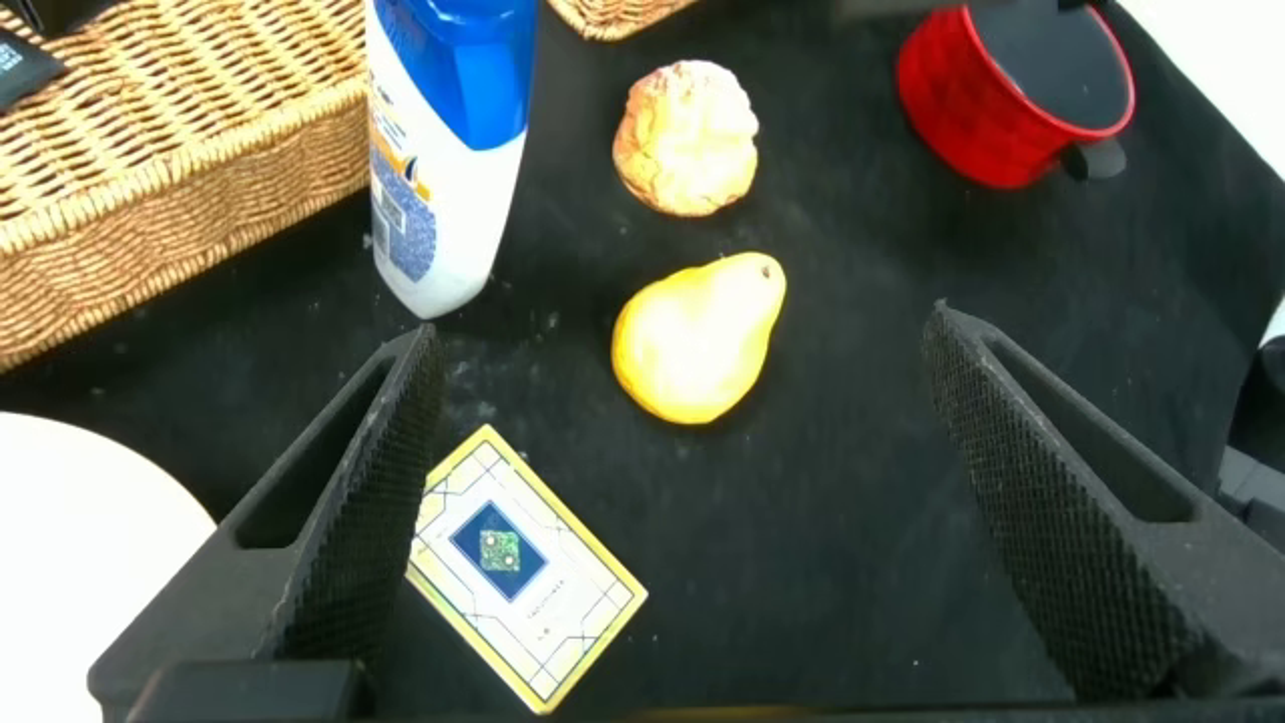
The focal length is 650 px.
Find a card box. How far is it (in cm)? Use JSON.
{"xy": [527, 565], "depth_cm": 25.4}
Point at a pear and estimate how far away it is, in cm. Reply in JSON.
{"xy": [693, 346], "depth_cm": 27.2}
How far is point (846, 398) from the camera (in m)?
0.351
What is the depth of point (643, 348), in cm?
27.9
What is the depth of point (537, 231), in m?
0.323
